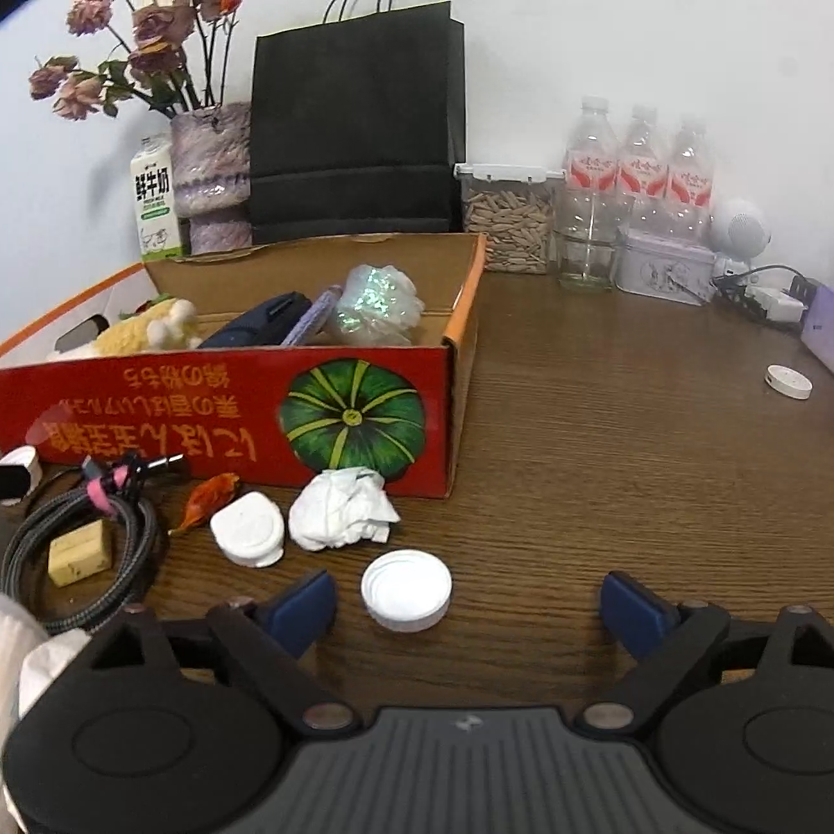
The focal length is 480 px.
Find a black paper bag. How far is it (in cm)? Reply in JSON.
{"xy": [357, 105], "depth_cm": 41.2}
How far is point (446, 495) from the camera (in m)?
0.204
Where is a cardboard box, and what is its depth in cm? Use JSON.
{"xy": [271, 415], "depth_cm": 18.1}
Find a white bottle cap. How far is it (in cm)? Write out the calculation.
Location: (407, 586)
Edge pixels: (361, 590), (451, 590)
Size in pixels = 451 - 361 = 90 px
Real size ~ 3.0 cm
Depth = focal length * real size / size in pixels = 480 * 3.0 / 90 = 16.0 cm
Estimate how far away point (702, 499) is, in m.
0.211
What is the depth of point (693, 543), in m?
0.187
